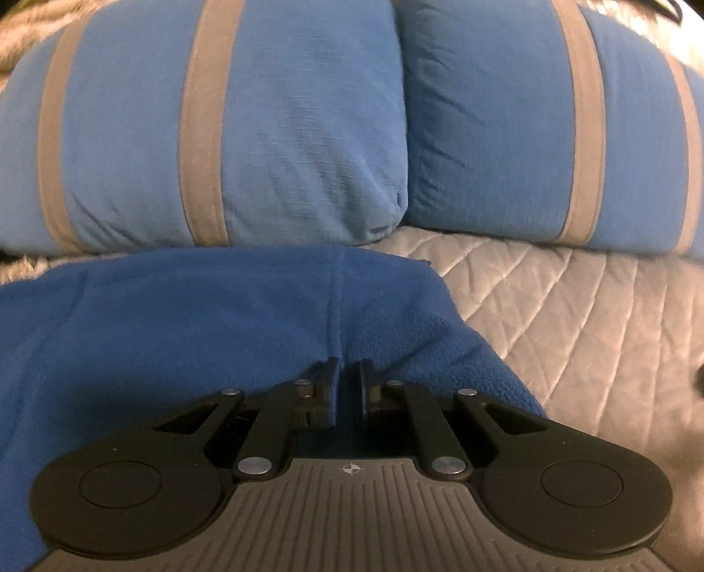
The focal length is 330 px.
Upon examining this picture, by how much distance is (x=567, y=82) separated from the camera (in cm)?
19.3

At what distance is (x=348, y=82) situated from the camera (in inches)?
8.49

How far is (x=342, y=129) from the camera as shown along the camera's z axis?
8.92 inches

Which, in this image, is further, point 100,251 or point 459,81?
point 100,251

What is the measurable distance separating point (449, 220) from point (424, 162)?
61 millimetres

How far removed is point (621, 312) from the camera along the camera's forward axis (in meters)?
0.238

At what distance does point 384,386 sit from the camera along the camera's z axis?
10.1 cm

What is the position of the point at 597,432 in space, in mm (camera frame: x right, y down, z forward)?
(165, 91, 157)

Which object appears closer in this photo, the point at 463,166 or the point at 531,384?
the point at 531,384

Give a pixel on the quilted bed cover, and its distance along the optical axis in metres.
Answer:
(572, 308), 0.251 metres

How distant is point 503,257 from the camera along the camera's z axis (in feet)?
0.940

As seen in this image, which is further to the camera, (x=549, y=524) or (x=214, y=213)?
(x=214, y=213)

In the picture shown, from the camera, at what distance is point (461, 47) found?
202mm

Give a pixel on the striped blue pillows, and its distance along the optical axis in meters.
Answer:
(286,123), 0.223 meters

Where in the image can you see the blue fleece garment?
(211, 317)

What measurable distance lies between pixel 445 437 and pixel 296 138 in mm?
232

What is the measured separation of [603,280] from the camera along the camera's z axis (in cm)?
26.5

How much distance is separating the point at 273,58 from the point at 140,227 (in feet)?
0.653

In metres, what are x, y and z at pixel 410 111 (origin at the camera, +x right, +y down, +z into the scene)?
(0.051, -0.159, 0.244)

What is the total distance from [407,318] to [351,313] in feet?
0.084
